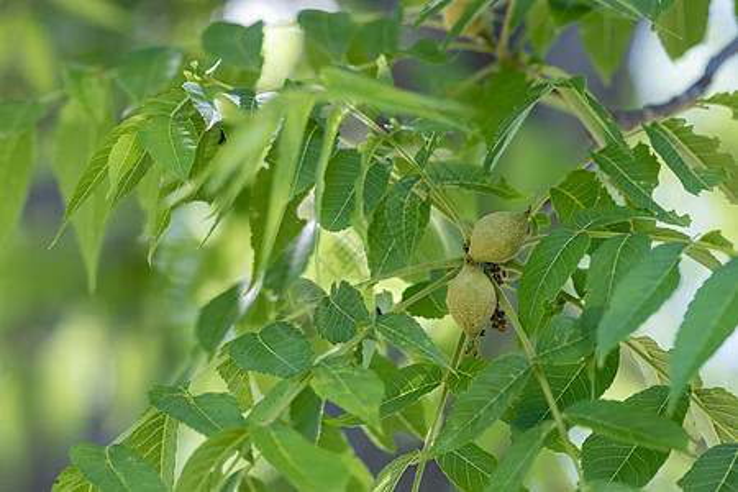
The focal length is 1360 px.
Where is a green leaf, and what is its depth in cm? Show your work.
Location: (282, 173)
Edge pixels: (253, 284), (300, 94)
Apparent size = √((300 - 253)² + (284 - 94)²) = 196 px
Actual size ≈ 7.5 cm
Distance = focal length × actual size / apparent size = 1360 × 7.5 / 196 = 52.0 cm
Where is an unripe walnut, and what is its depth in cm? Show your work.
Location: (471, 299)
Edge pixels: (469, 264), (473, 335)
Apparent size = √((473 - 469)² + (335 - 264)²) = 71 px
Actual size ≈ 3.5 cm
Distance = focal length × actual size / apparent size = 1360 × 3.5 / 71 = 67.0 cm
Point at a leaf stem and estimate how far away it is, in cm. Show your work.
Location: (417, 169)
Edge pixels: (353, 107), (469, 236)
Apparent size = √((469 - 353)² + (236 - 107)²) = 173 px
Actual size ≈ 9.2 cm
Distance = focal length × actual size / apparent size = 1360 × 9.2 / 173 = 72.3 cm
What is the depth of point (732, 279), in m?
0.549
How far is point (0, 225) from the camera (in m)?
0.879
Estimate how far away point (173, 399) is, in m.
0.617
